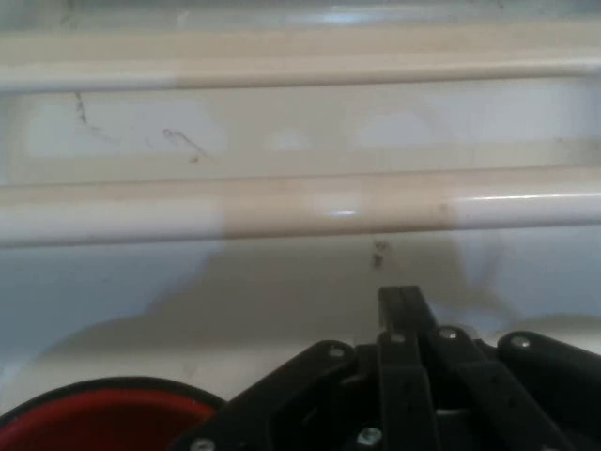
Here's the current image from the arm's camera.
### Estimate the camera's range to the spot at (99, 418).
About 21 cm

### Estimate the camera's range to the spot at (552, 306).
About 28 cm

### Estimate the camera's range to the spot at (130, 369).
About 27 cm

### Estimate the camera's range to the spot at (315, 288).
About 29 cm

